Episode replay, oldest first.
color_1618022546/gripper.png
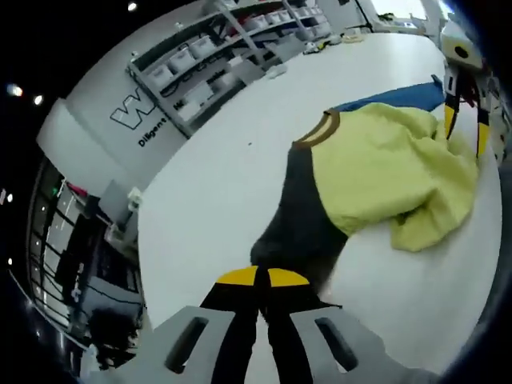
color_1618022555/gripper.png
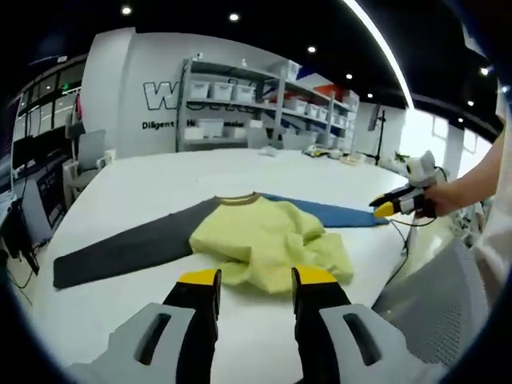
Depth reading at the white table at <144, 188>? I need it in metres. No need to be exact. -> Around 0.5 m
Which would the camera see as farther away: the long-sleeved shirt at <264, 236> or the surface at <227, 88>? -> The surface at <227, 88>
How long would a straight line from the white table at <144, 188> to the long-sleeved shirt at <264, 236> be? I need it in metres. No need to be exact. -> Around 0.4 m
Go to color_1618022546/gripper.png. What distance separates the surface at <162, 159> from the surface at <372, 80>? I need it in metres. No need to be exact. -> Around 2.6 m
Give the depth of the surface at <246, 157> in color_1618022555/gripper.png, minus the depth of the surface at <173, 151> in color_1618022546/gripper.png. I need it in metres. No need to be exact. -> -1.3 m
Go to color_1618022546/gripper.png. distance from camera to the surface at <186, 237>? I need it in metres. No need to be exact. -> Around 0.3 m
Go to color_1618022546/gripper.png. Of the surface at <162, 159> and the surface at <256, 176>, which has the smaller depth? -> The surface at <256, 176>
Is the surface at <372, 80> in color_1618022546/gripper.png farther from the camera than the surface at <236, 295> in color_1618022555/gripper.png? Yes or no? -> Yes
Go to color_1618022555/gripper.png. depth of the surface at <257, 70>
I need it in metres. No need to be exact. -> Around 2.1 m
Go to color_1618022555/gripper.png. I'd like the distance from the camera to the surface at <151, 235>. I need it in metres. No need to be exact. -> Around 0.3 m
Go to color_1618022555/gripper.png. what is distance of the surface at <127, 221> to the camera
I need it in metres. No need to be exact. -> Around 0.3 m
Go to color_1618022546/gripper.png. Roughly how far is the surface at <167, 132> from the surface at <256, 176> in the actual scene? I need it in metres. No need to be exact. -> Around 2.4 m
